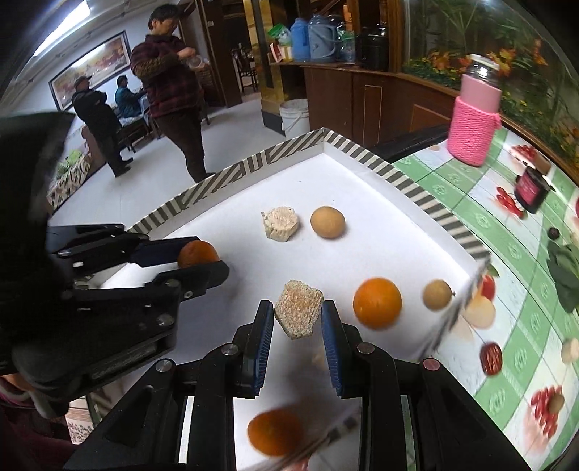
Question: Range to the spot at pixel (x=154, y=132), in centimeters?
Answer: 256.6 cm

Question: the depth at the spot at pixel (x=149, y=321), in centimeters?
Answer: 7.8 cm

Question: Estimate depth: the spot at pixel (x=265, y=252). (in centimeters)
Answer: 18.7 cm

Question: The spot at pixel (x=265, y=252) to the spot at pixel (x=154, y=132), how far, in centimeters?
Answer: 366.2 cm

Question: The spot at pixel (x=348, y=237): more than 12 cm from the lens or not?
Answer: yes

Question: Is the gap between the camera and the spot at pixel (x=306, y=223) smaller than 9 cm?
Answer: no

